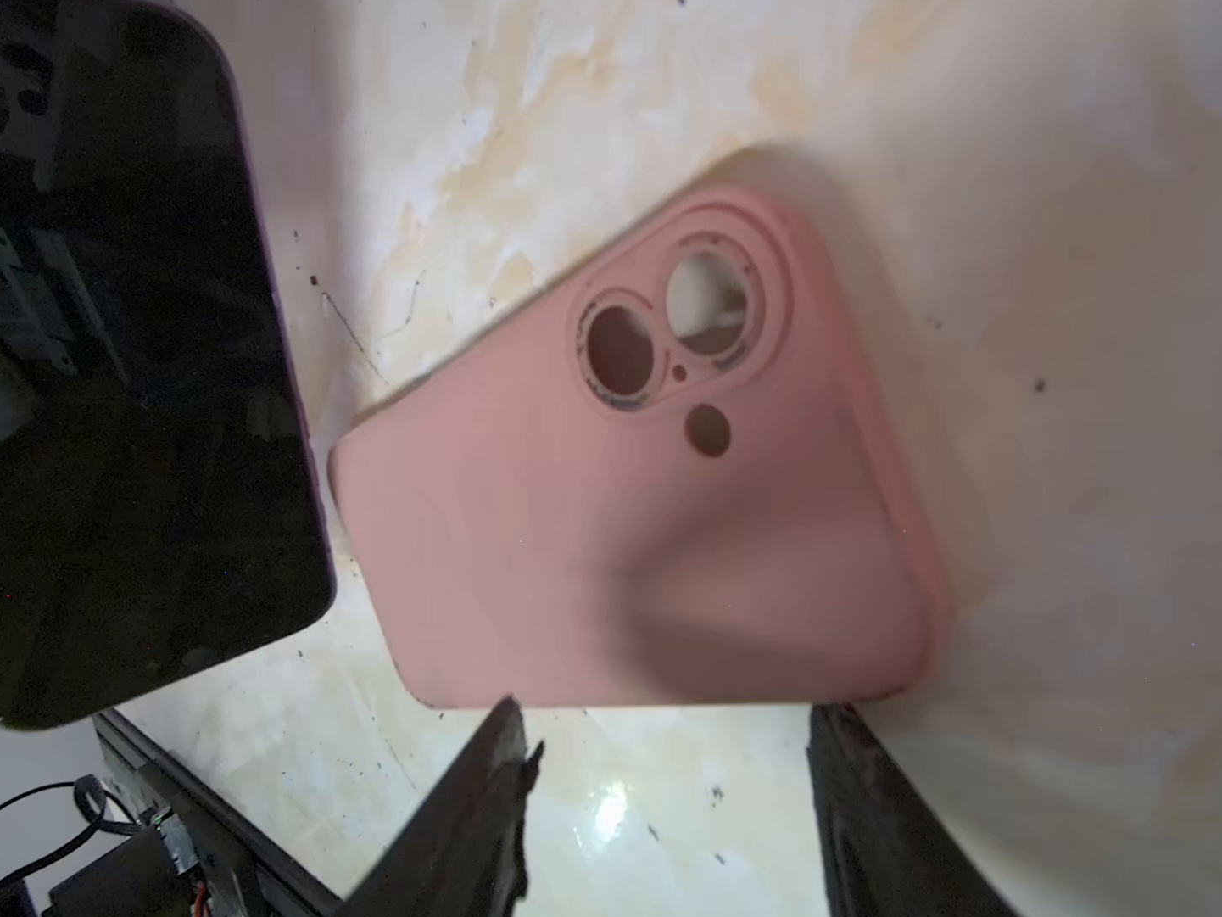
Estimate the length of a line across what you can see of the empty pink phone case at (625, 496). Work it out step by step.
Real size ~ 7.4 cm
Opposite edges: (549, 288), (702, 704)
Apparent size = sqrt((702 - 549)**2 + (704 - 288)**2) = 443 px
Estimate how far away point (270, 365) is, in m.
0.129
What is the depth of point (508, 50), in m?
0.107
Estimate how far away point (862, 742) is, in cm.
7.9
